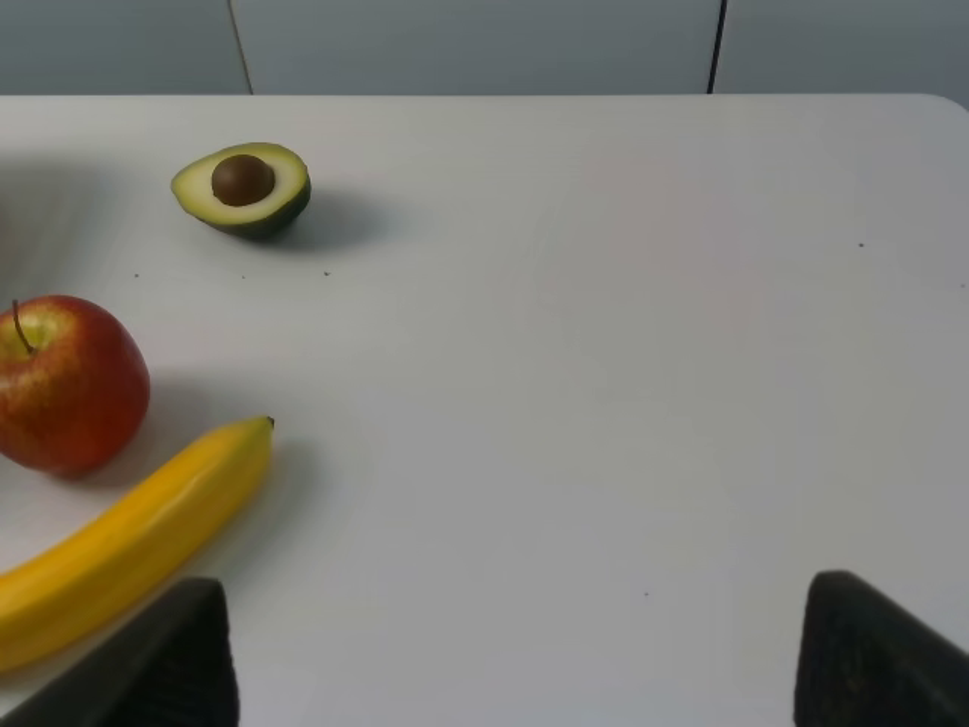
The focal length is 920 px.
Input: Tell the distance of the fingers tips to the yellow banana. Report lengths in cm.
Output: 31.7 cm
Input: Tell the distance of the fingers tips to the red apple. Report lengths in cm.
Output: 34.8 cm
